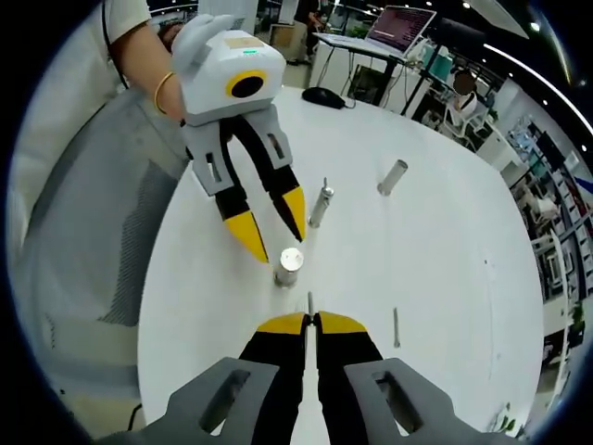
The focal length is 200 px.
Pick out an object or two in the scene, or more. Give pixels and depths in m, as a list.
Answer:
- loose cotter pin (396, 326): 0.201 m
- short upright metal pin (289, 265): 0.152 m

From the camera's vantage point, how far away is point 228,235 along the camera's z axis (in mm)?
222

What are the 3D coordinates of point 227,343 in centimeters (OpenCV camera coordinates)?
(-8.0, 12.0, 16.4)

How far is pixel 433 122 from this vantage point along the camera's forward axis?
70.03 inches

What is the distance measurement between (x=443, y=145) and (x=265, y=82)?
24.65 inches

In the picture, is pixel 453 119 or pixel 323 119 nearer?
pixel 323 119

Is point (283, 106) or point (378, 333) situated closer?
point (378, 333)

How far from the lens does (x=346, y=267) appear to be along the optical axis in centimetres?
22.9

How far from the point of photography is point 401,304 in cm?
21.7

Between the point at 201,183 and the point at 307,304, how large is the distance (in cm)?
15.7

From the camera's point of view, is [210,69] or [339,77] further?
[339,77]

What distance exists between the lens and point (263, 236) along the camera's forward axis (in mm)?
229

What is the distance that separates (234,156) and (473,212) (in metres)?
0.534

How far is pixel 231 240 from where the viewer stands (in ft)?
0.718

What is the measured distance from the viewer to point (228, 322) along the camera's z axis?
0.574ft

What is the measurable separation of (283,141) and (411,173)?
30.5cm

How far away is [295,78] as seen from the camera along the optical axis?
89.96 inches

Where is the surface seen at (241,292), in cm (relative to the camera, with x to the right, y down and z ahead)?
(-6.9, 7.0, 19.3)
